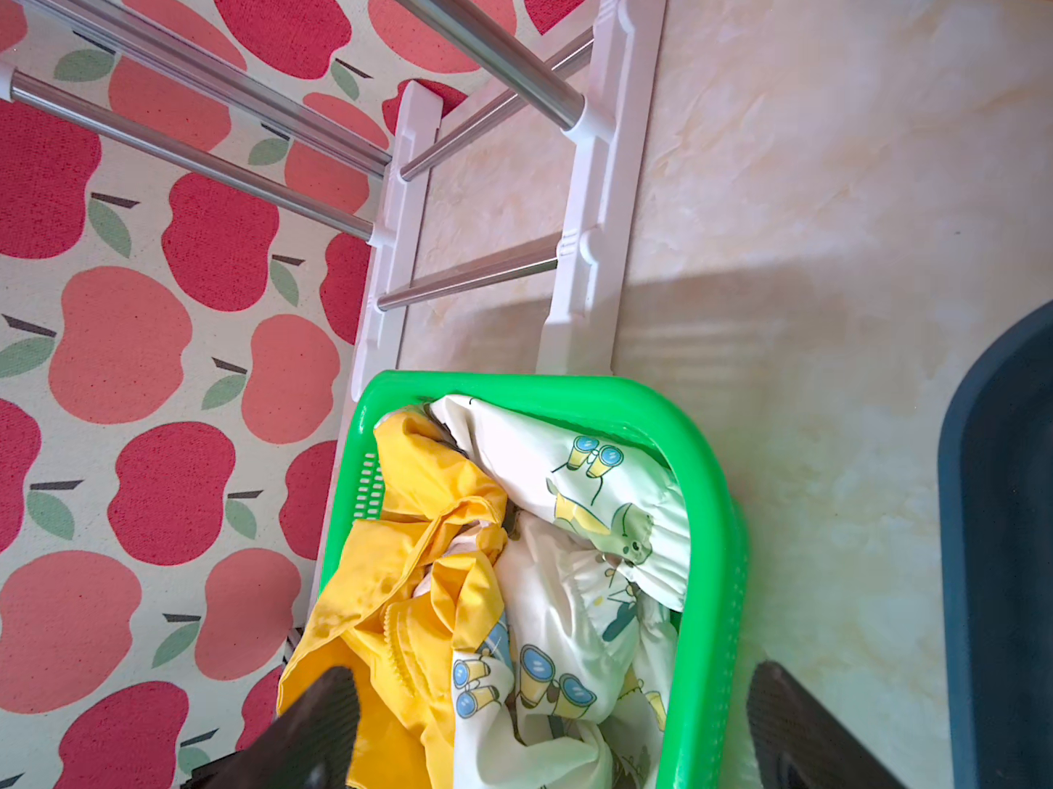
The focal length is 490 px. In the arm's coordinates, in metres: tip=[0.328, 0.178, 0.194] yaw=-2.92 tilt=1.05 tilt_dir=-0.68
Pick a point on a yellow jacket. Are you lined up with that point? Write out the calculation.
Yellow jacket: pixel (400, 666)
Spot straight below the gripper: (855, 628)
Error right in the picture ~ -0.184 m
Error up in the picture ~ -0.025 m
Picture right, in the arm's axes = (cos(yaw), sin(yaw)) = (cos(-2.92), sin(-2.92)) = (-0.976, -0.220)
Picture up, in the arm's axes = (-sin(yaw), cos(yaw)) = (0.220, -0.976)
Move = error right * picture right + error up * picture up = -0.184 * (-0.976, -0.220) + (-0.025) * (0.220, -0.976) = (0.174, 0.065) m
Target = tip + move = (0.328, 0.178) + (0.174, 0.065) = (0.502, 0.243) m
Distance to move = sqrt(0.174**2 + 0.065**2) = 0.186 m
Lined up (within 0.02 m)? 0.186 >= 0.02, so no
